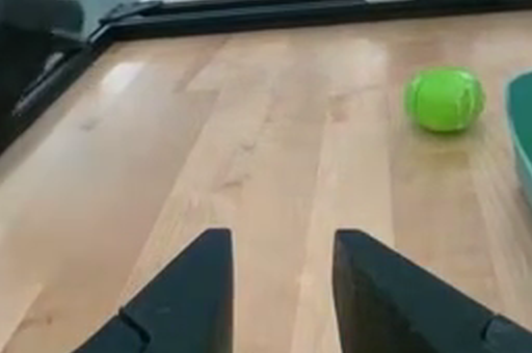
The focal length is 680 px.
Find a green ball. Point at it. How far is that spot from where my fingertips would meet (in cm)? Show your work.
Where the fingertips would meet: pixel (287, 264), depth ≈ 11.0 cm
Green ball: pixel (443, 92), depth ≈ 43.6 cm
Ahead = object depth - fingertip depth = 43.6 - 11.0 = 32.6 cm
Right of the fingertips ≈ 13.1 cm
Down from the fingertips ≈ -5.5 cm
Distance = √(ahead² + right² + down²) = √(32.6² + 13.1² + (-5.5)²) = 35.6 cm
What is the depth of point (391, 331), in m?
0.08
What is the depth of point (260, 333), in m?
0.31
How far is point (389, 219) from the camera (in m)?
0.38
